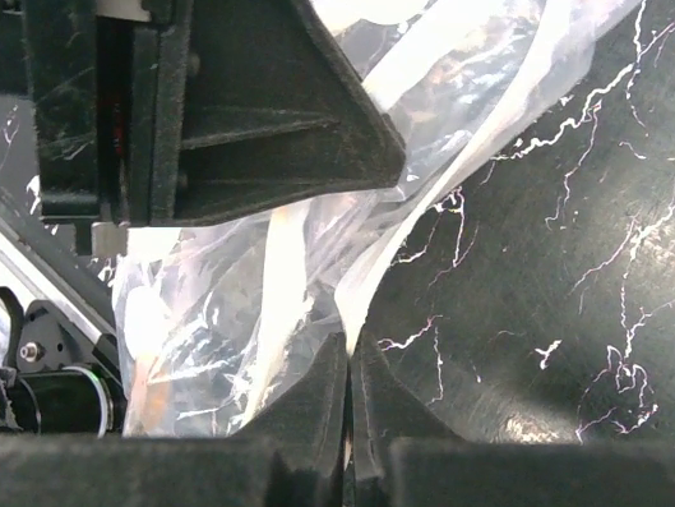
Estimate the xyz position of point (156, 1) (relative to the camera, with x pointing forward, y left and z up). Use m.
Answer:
(0.096, 0.031, 0.042)

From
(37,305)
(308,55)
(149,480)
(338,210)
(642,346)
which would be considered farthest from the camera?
(37,305)

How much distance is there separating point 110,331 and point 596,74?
350 mm

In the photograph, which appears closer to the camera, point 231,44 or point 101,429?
point 231,44

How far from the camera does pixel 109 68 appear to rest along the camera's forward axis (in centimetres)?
10.6

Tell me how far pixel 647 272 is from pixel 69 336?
379mm

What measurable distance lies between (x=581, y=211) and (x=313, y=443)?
8.77 inches

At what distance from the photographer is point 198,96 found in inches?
5.09

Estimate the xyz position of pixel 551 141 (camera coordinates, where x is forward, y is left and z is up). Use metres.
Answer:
(0.269, -0.105, 0.055)

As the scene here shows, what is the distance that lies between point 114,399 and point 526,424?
0.271m

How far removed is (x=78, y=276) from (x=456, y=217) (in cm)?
28.9

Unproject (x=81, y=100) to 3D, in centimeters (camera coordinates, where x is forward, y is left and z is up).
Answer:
(9.7, 4.4, 2.6)

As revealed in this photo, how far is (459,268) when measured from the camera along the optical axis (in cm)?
28.3

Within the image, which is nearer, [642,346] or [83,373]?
[642,346]

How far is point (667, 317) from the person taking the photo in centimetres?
23.7

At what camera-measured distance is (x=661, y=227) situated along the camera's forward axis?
0.796 ft

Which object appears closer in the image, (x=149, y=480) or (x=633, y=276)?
(x=149, y=480)

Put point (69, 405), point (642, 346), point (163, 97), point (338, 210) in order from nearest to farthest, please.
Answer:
1. point (163, 97)
2. point (338, 210)
3. point (642, 346)
4. point (69, 405)

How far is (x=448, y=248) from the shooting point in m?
0.287

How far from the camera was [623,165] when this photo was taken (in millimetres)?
253

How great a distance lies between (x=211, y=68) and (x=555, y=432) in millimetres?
221

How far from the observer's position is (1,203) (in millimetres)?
471

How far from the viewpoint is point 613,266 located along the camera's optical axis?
0.820 ft
